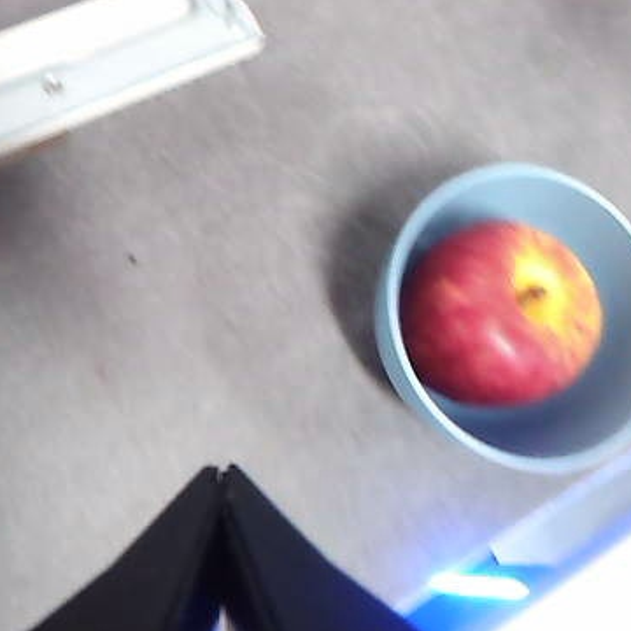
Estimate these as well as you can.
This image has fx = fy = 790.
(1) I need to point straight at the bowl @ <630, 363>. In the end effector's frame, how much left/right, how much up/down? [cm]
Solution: 16.5 cm right; 5.4 cm down
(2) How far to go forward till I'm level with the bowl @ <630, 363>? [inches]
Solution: 7.2 in
